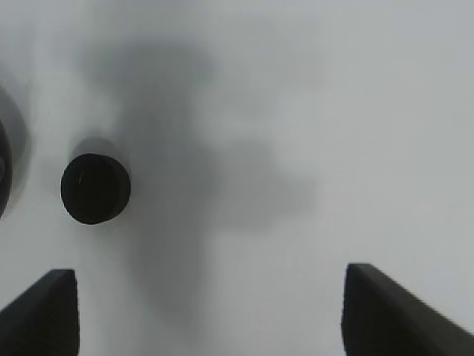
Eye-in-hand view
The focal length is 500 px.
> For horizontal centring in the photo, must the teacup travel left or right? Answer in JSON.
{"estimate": "right"}
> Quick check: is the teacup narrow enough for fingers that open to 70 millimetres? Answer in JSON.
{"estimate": true}
